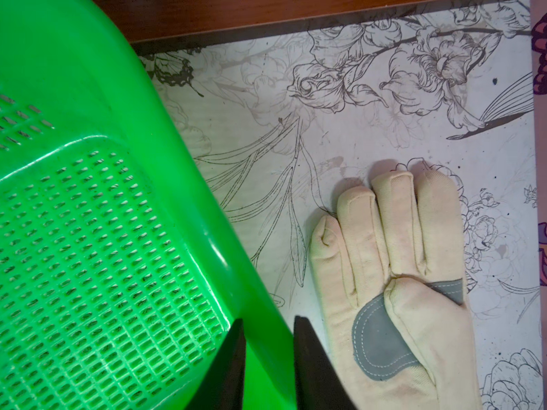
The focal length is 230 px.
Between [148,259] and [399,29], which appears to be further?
[399,29]

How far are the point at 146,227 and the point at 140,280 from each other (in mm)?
37

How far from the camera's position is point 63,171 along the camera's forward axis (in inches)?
6.21

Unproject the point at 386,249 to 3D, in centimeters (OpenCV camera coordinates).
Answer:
(9.7, 3.6, 20.0)

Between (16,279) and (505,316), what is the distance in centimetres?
41.9

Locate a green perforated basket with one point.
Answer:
(197, 213)

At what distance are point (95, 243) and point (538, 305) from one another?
415mm

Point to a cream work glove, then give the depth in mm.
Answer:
[392, 249], 197 mm

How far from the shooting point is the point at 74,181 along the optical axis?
159 millimetres

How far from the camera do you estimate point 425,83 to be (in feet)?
0.719

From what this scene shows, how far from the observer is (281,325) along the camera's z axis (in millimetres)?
84

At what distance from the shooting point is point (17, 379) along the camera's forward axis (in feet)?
0.506

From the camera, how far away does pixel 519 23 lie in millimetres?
237

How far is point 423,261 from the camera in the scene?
204mm

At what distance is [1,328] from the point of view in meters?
0.152

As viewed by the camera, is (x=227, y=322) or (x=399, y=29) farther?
(x=399, y=29)

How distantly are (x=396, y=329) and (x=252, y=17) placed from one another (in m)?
0.270

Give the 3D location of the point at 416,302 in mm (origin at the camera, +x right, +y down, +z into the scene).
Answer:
(118, 75, 193)

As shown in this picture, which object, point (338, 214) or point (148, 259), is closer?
point (148, 259)
